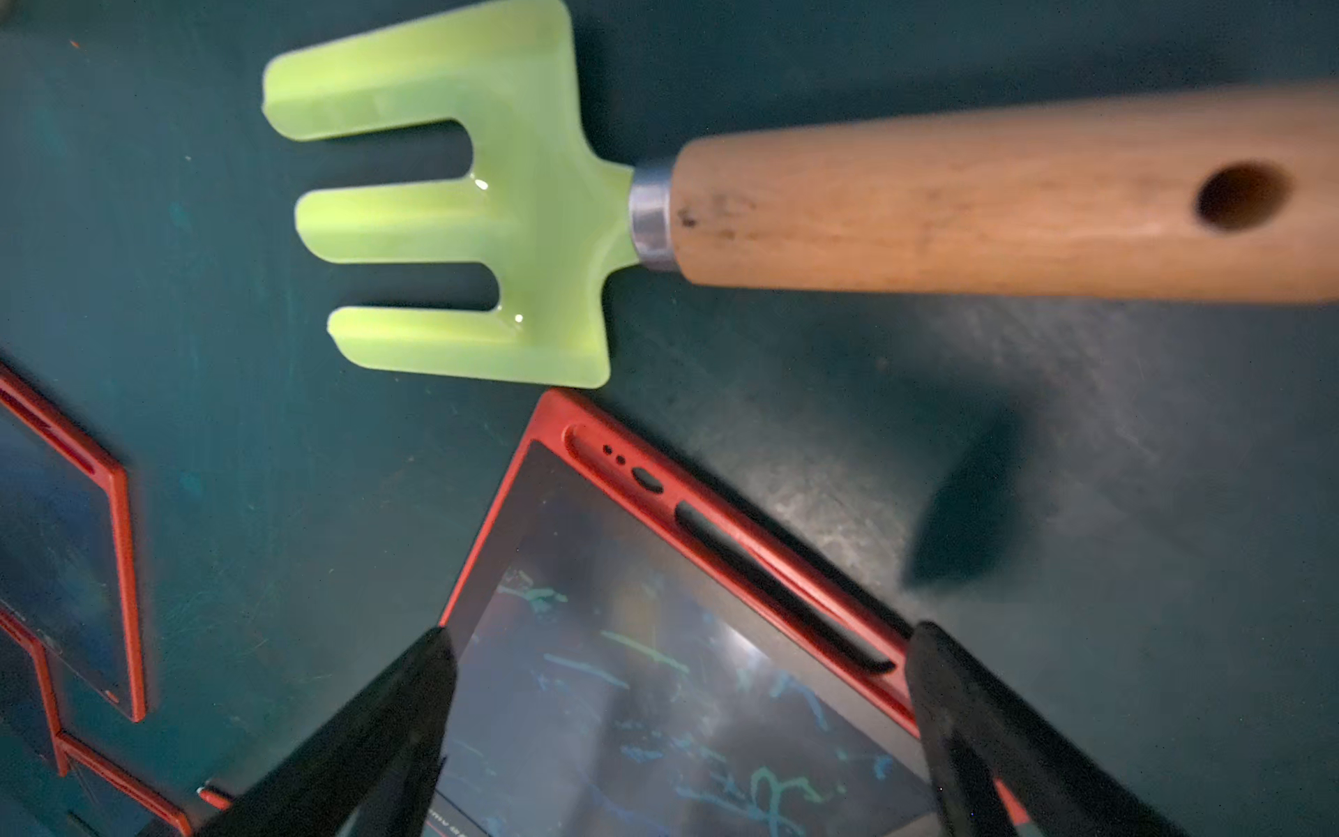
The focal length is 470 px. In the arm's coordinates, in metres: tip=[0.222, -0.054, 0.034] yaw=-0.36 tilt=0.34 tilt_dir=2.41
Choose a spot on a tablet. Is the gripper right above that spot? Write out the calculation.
Tablet: pixel (681, 687)
Going straight down, the gripper lands at: (707, 569)
Gap right in the image ≈ -0.007 m
Gap up in the image ≈ -0.043 m
Image right, in the arm's axes = (cos(yaw), sin(yaw)) = (cos(-0.36), sin(-0.36)) = (0.936, -0.352)
Image up, in the arm's axes = (-sin(yaw), cos(yaw)) = (0.352, 0.936)
Move = gap right * image right + gap up * image up = -0.007 * (0.936, -0.352) + (-0.043) * (0.352, 0.936) = (-0.022, -0.038) m
Target = tip + move = (0.222, -0.054) + (-0.022, -0.038) = (0.200, -0.092) m
Distance to move = sqrt((-0.022)^2 + (-0.038)^2) = 0.044 m
Lined up (within 0.02 m)? 0.044 >= 0.02, so no
